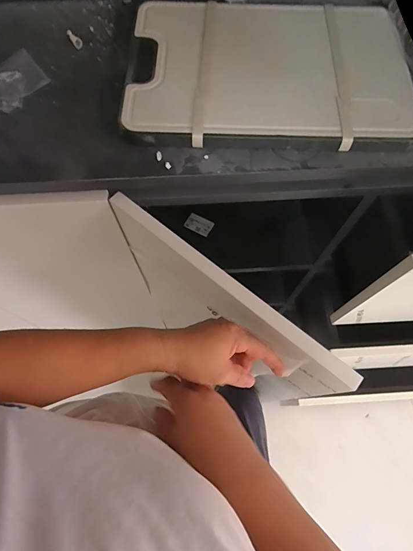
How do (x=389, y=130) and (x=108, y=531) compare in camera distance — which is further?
(x=389, y=130)

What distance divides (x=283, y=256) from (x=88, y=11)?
0.56 m

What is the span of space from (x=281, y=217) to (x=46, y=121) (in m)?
0.49

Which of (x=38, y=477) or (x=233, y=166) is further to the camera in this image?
(x=233, y=166)

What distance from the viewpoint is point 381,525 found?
1.09 meters

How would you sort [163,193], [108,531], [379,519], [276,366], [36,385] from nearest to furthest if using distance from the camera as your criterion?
[108,531] < [36,385] < [276,366] < [163,193] < [379,519]

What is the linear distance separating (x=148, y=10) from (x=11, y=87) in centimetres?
21.7

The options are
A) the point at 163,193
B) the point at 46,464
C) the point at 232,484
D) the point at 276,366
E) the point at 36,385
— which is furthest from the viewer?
the point at 163,193

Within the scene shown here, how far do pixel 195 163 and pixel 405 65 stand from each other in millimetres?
303

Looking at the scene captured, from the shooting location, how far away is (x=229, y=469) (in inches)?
10.85

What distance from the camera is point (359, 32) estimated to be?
1.501 ft

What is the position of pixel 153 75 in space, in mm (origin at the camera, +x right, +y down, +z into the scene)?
(-66, -250, 423)

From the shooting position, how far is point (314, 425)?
1.26 m

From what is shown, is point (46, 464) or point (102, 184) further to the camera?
point (102, 184)

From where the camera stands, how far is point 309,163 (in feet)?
1.29

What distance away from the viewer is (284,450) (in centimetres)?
103.5

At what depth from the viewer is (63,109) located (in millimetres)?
440

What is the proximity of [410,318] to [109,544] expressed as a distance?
662mm

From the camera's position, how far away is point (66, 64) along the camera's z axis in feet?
1.52

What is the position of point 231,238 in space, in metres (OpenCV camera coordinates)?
(0.059, -0.087, 0.790)

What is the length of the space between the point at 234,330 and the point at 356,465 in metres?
1.16

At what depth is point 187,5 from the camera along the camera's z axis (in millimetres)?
472

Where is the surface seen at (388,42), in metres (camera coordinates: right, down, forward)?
(0.241, -0.308, 0.447)
